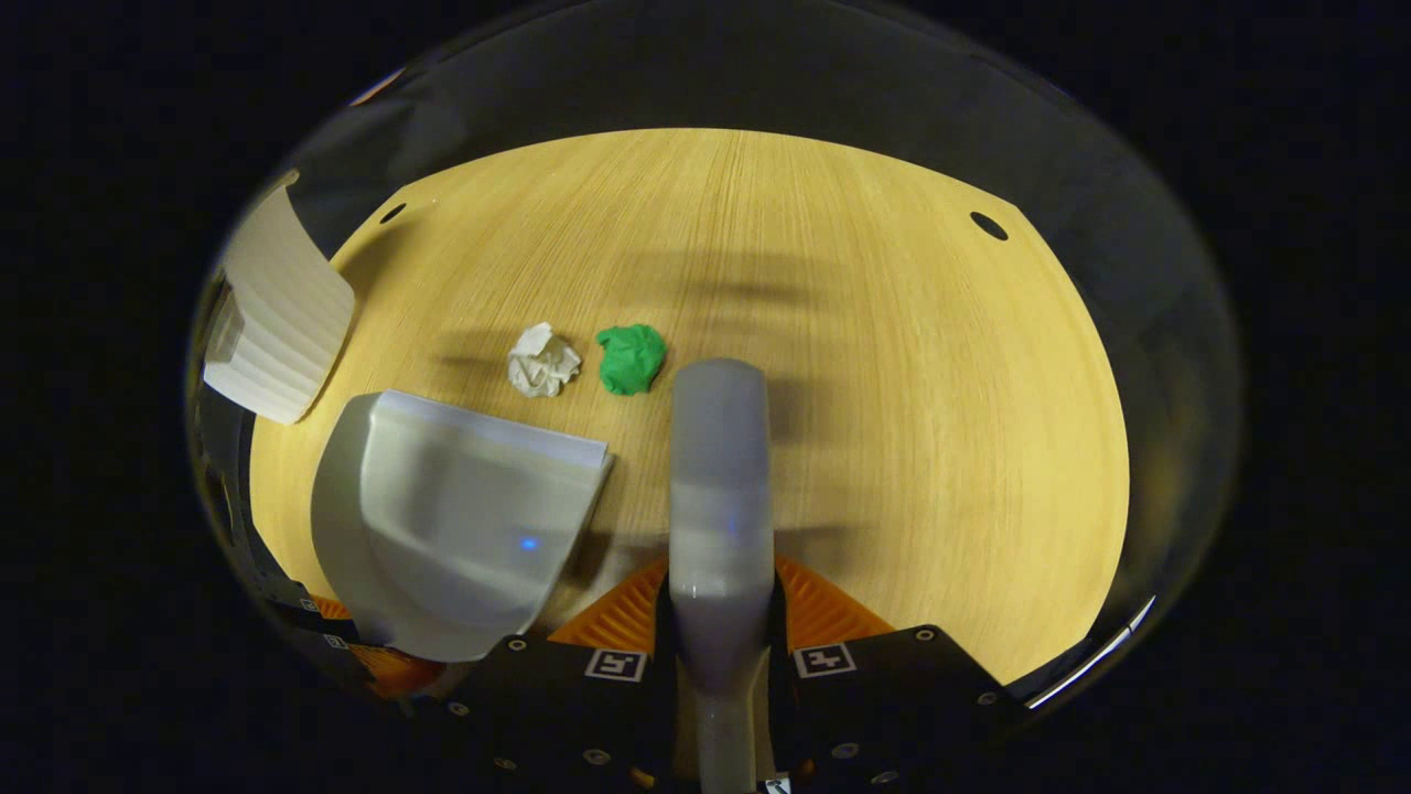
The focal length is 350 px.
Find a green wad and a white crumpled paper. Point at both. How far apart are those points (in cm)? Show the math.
Green wad: at (632, 357), depth: about 16.8 cm
White crumpled paper: at (542, 361), depth: about 16.7 cm
Difference in the image plane: about 4.8 cm
Depth difference = 16.8 - 16.7 = 0.1 cm
Total distance = sqrt(difference in the image plane^2 + depth difference^2) = sqrt(4.8^2 + 0.1^2) = 4.8 cm
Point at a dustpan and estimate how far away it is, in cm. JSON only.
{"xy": [452, 518], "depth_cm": 15.4}
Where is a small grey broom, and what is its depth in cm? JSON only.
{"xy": [719, 463], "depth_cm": 11.4}
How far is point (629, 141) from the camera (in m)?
0.30
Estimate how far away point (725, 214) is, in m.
0.24
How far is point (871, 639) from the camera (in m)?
0.07
